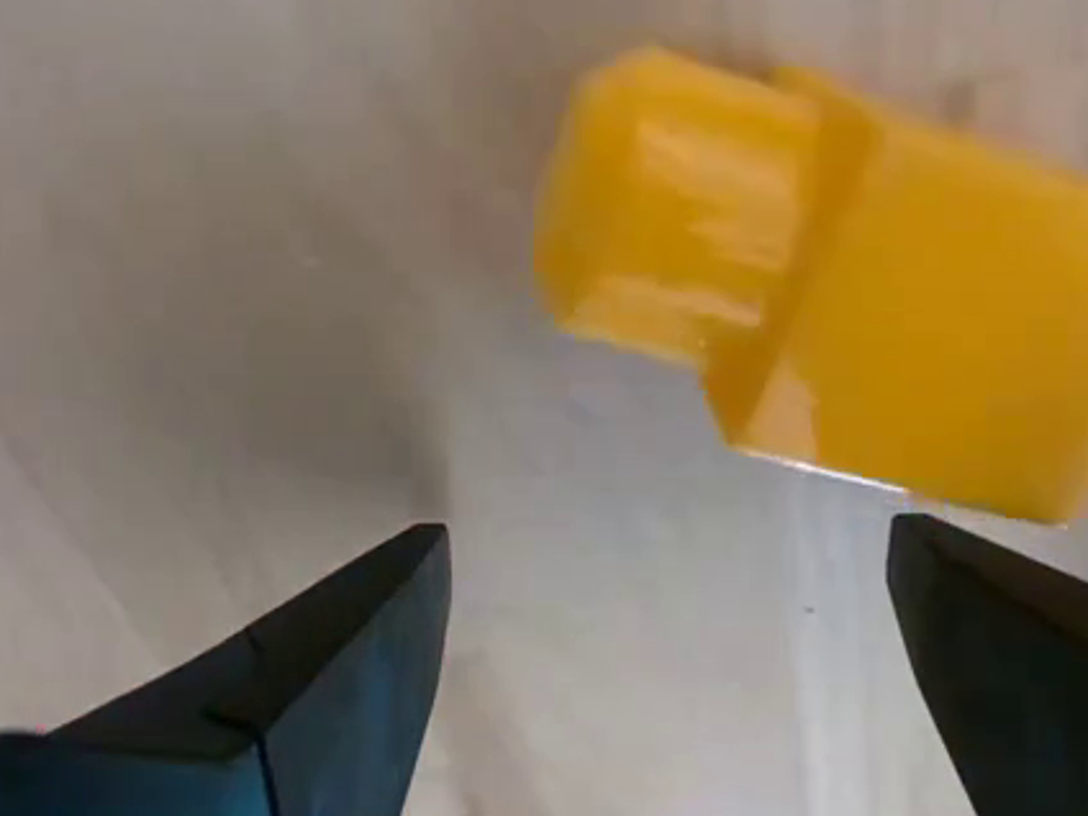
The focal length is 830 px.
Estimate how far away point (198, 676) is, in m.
0.065
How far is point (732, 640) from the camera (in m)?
0.138
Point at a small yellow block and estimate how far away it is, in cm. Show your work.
Position in the image: (937, 311)
Opposite edges: (816, 465), (940, 128)
Apparent size = √((940 - 816)² + (465 - 128)²) = 359 px
Physical size ≈ 3.2 cm
Distance = focal length × physical size / apparent size = 830 × 3.2 / 359 = 7.4 cm
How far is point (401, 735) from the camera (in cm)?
8.5
